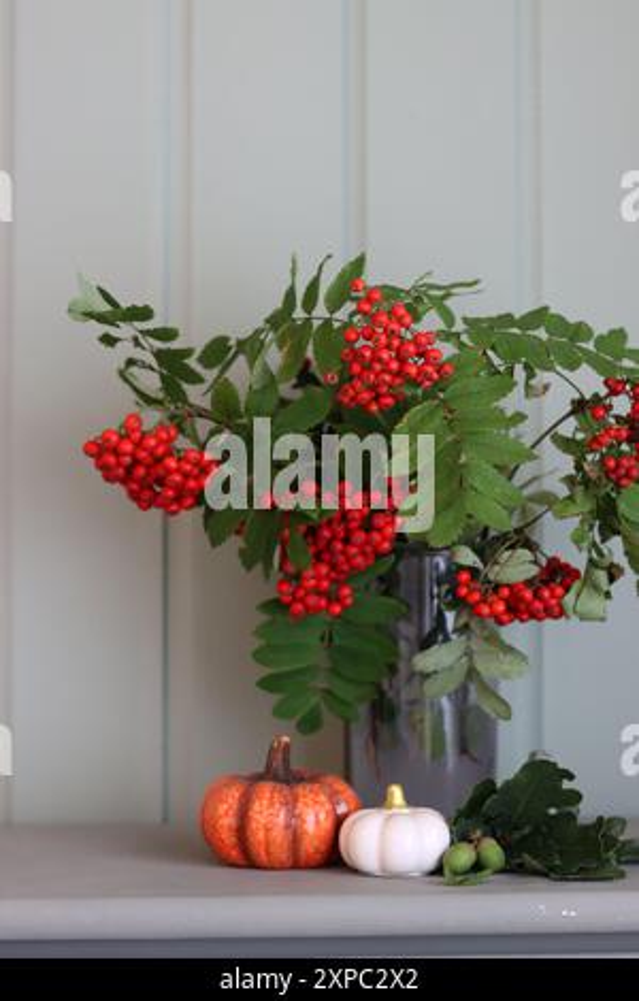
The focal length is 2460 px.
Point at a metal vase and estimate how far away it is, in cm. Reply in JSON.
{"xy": [414, 718], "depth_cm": 181.9}
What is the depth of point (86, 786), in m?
2.003
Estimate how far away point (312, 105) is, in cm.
204.2
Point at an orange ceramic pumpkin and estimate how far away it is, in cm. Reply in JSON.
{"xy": [277, 814], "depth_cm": 171.1}
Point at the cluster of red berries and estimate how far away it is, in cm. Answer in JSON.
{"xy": [386, 354], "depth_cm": 169.8}
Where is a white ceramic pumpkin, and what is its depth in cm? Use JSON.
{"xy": [395, 838], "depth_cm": 168.8}
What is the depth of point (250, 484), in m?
1.775
